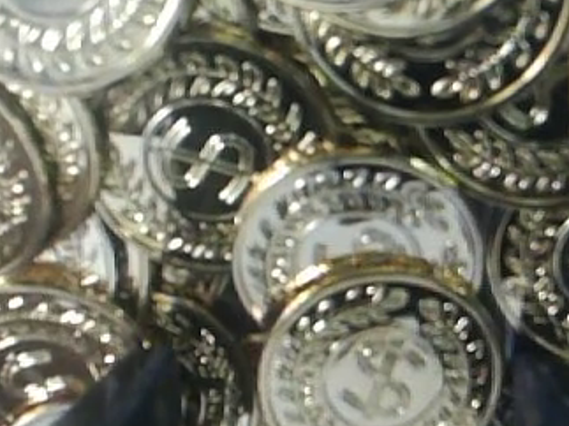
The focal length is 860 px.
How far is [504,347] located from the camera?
0.389 ft

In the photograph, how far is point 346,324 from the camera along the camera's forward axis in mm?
120

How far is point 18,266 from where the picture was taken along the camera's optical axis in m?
0.123

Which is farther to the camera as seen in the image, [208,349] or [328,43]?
[208,349]

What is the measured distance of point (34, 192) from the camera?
11.7cm

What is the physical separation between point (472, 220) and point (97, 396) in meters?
0.051

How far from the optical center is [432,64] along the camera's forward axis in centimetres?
10.3

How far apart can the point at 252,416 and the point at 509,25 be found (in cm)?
6.7

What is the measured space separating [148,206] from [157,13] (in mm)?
27

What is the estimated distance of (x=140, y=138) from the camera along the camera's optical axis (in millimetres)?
114

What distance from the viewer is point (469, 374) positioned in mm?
121

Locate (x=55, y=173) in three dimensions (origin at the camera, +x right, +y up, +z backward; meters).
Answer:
(-0.030, 0.005, -0.117)

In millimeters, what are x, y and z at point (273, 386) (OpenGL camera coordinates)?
(-1, -25, -126)

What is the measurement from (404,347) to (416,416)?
0.012 metres

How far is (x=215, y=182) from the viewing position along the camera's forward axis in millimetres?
115

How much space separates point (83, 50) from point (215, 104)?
0.056ft

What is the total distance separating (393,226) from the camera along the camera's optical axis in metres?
0.114

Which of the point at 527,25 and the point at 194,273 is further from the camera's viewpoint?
the point at 194,273

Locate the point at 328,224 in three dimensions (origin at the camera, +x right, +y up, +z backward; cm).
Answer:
(0.6, -0.2, -11.5)

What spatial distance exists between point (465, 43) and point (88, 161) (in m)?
0.051

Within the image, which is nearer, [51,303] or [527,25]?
[527,25]
